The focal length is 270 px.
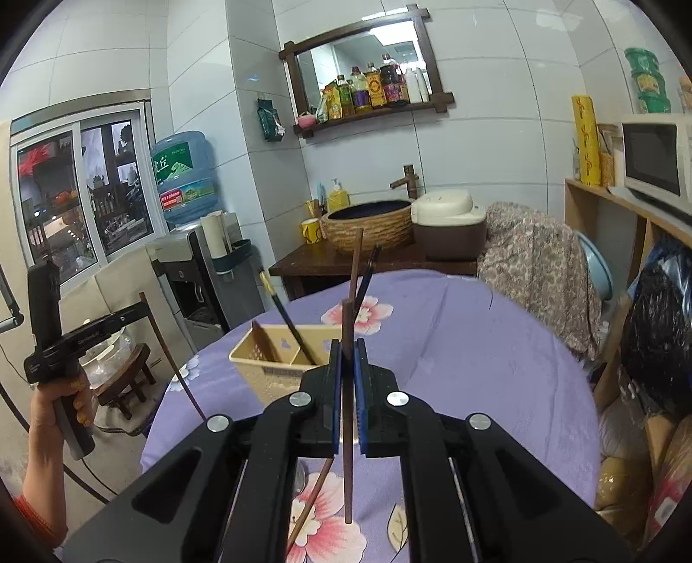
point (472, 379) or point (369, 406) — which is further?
point (472, 379)

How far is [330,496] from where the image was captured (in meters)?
0.24

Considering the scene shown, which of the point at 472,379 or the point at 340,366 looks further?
the point at 472,379

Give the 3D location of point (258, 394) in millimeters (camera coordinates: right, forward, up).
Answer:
(-114, 308, -148)

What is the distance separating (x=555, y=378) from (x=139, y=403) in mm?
1004

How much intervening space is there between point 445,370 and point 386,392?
35.5 cm

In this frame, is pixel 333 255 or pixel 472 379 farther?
pixel 333 255

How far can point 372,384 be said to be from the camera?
91mm

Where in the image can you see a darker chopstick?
[347,433]

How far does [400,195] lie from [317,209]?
420 millimetres

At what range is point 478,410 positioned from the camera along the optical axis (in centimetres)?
30.6

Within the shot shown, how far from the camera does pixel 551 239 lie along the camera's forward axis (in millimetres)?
614

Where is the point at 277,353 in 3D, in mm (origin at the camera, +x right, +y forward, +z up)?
(-95, 348, -101)

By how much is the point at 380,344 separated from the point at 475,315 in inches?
7.99

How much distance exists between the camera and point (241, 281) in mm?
1150

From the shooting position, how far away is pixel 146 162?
938mm

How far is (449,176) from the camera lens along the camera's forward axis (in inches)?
42.24

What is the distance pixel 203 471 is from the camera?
4.6cm
